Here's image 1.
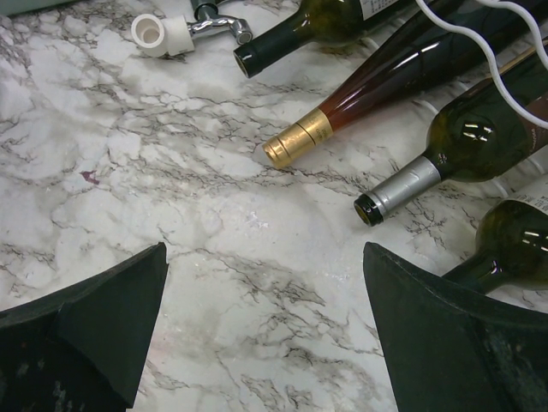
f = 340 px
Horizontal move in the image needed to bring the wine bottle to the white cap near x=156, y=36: left.
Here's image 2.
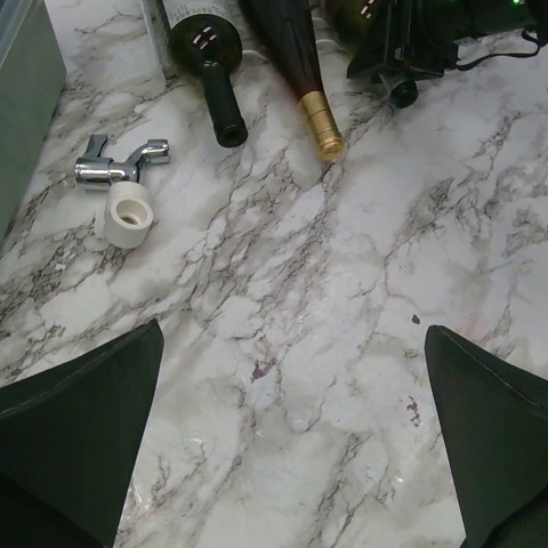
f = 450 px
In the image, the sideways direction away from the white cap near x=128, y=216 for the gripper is right.
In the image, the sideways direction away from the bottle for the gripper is right.
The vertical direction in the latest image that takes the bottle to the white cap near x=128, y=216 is down.
